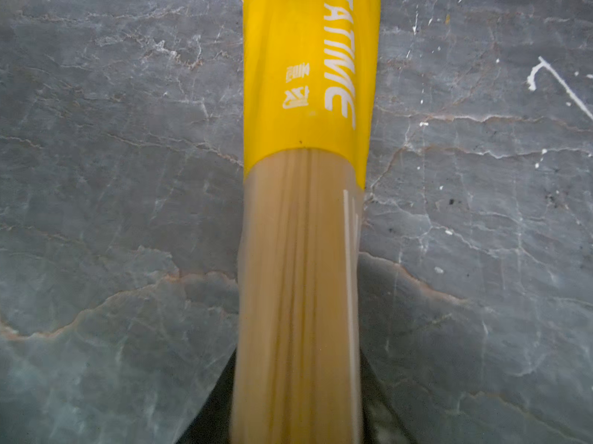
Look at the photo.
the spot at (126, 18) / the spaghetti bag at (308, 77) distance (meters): 0.175
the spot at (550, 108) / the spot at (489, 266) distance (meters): 0.097
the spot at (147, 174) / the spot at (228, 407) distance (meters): 0.123
